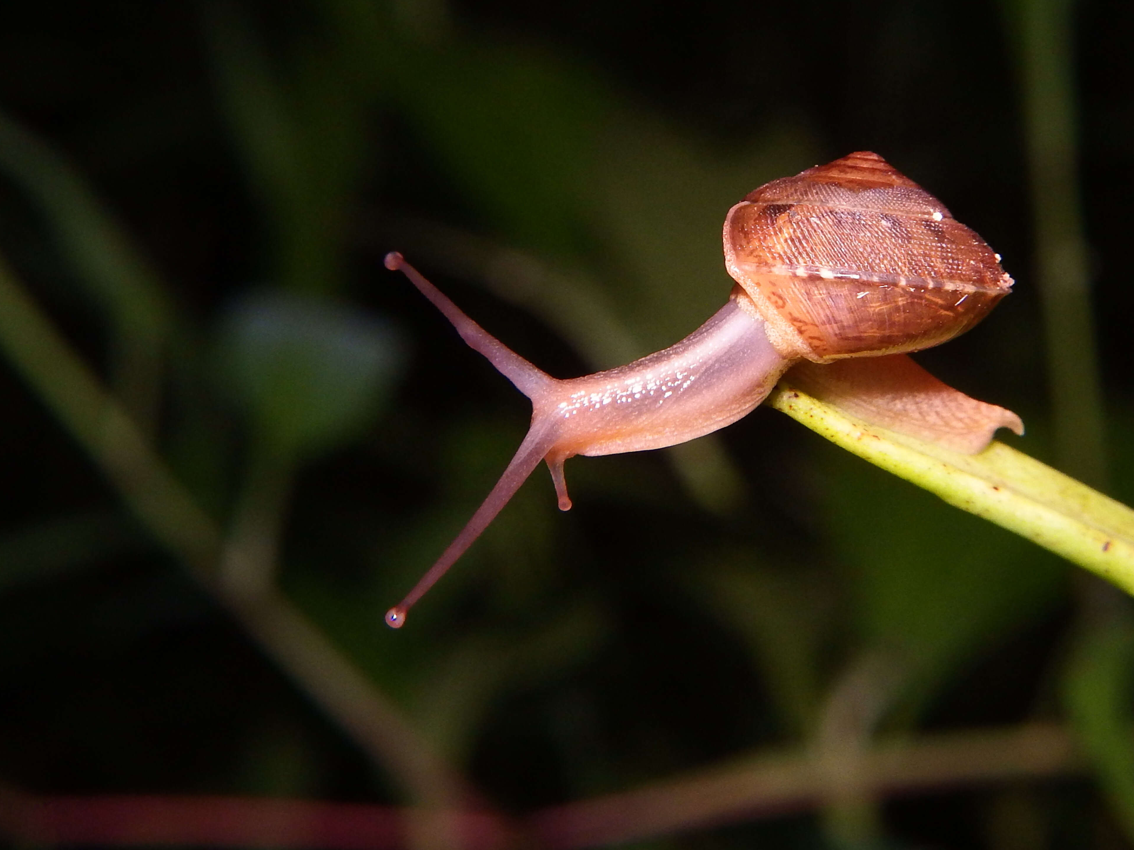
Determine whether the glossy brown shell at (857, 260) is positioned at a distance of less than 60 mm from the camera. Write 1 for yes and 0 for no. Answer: 0
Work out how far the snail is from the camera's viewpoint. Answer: 79 mm.
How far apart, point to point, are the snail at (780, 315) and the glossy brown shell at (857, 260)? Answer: 5 mm.
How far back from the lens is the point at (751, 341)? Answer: 82 mm.
